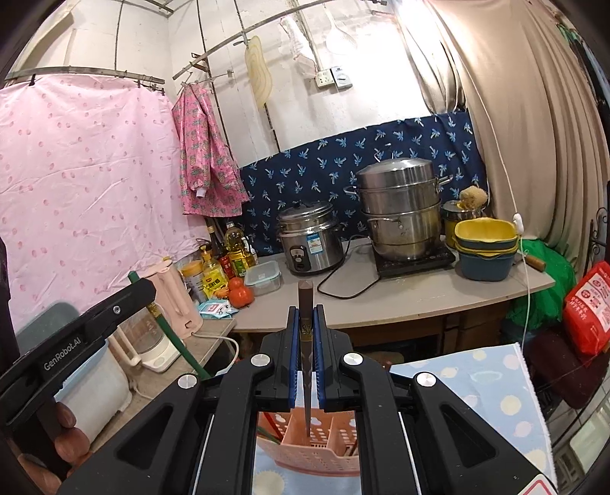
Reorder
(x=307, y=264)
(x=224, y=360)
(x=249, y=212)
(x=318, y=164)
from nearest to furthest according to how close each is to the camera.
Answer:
(x=224, y=360), (x=307, y=264), (x=318, y=164), (x=249, y=212)

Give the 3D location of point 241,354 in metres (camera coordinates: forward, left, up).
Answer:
(0.848, 0.256, -0.386)

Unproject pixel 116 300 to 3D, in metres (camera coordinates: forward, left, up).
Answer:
(0.105, 0.113, -0.027)

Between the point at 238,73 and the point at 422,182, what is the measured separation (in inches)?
45.71

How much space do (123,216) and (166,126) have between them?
0.555 meters

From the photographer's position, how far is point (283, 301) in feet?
2.658

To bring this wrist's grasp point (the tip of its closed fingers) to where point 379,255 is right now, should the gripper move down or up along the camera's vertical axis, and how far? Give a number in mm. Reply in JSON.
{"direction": "up", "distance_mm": 38}

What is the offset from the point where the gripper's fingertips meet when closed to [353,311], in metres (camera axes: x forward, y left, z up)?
(0.528, -0.133, -0.122)

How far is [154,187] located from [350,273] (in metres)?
0.944

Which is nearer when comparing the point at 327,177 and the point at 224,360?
the point at 224,360

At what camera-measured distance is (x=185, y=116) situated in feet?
3.037

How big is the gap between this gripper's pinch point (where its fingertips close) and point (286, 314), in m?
0.623

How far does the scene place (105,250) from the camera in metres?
0.617

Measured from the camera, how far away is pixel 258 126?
111.7 cm

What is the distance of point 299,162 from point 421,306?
0.816 m

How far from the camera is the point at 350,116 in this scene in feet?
3.298

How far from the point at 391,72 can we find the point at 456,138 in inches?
18.48

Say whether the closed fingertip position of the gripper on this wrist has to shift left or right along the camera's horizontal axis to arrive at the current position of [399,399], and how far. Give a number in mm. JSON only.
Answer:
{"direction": "right", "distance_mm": 28}

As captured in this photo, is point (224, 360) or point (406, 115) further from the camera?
point (406, 115)

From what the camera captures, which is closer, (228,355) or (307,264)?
(228,355)

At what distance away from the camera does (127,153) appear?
719mm

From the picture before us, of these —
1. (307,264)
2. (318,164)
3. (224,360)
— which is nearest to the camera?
(224,360)

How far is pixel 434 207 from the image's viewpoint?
67.2 centimetres

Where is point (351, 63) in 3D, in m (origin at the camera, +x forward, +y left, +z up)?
(0.880, -0.224, 0.969)

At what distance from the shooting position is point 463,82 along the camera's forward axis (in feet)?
1.936

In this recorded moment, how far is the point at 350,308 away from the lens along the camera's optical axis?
67.2 cm

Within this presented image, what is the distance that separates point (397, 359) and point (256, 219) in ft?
3.260
